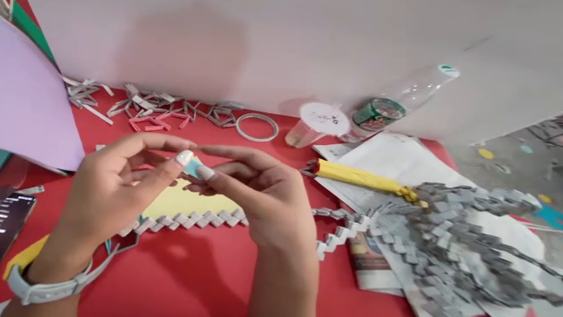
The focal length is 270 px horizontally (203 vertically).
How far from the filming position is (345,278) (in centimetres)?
47.6

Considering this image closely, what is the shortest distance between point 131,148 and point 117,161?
1.6cm

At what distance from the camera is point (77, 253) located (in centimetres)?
15.7

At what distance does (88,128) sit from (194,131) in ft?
0.645

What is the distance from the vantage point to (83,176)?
6.09 inches

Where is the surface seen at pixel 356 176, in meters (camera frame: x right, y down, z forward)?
(0.123, 0.040, 0.556)

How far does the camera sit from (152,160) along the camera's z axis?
21.4cm

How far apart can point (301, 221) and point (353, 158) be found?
40.6cm

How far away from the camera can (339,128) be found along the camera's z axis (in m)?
0.518

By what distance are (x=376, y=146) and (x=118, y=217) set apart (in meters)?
0.571

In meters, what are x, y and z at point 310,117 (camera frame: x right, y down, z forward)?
(0.044, -0.093, 0.502)

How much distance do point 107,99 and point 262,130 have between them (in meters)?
0.323

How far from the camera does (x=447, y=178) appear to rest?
69.8cm

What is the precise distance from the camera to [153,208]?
0.403 m

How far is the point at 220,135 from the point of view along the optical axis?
0.524 m

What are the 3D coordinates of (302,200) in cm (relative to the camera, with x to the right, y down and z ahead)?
(1.4, 4.3, 23.1)

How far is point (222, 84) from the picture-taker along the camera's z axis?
1.646ft
